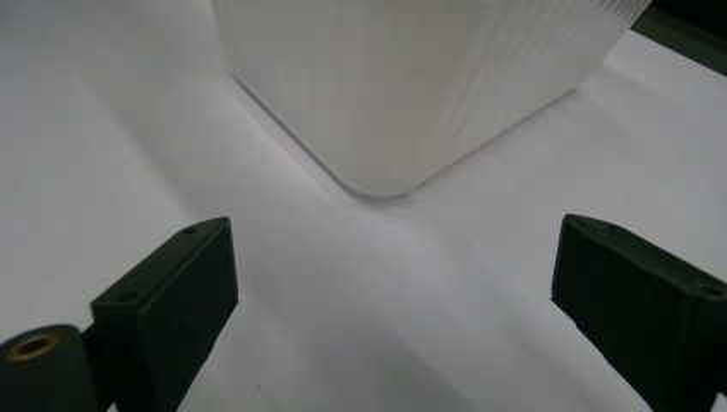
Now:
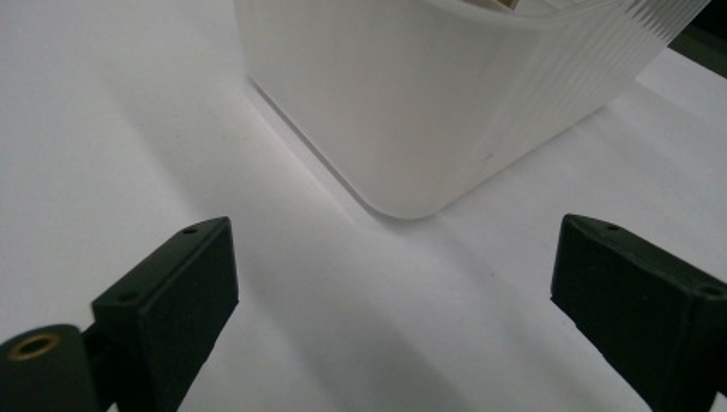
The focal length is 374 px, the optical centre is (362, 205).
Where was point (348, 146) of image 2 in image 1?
[324, 129]
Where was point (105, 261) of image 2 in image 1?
[93, 245]
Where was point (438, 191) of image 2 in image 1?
[410, 167]
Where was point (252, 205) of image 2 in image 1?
[235, 189]
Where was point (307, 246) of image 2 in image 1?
[289, 225]
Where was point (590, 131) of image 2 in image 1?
[562, 112]
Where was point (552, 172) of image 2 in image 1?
[526, 151]
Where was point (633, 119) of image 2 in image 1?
[604, 100]
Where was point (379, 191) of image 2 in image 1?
[355, 170]
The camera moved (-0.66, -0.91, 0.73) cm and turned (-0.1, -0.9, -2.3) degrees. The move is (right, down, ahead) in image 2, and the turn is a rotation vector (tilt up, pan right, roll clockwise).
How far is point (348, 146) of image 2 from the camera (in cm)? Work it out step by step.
Match in image 1: (324, 129)
Lens distortion: small
With the camera's turn undone = (324, 129) rotated by (0.1, 0.9, 2.3) degrees = (333, 127)
Parallax in y = 127 - 146 = -19 px
Pixels from centre = 127 - 205 = -78 px
Depth = (focal length × move down - pixels from centre × move ahead) / parallax = (374 × (-0.91) - (-78) × 0.73) / (-19) = (-340.34 - (-56.94)) / (-19) = -283.4 / (-19) = 14.9 cm
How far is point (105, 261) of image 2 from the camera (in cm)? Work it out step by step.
Match in image 1: (93, 245)
Lens distortion: small
With the camera's turn undone = (93, 245) rotated by (0.1, 0.9, 2.3) degrees = (101, 233)
Parallax in y = 233 - 261 = -28 px
Pixels from centre = 233 - 205 = 28 px
Depth = (focal length × move down - pixels from centre × move ahead) / parallax = (374 × (-0.91) - 28 × 0.73) / (-28) = (-340.34 - 20.44) / (-28) = -360.78 / (-28) = 12.9 cm
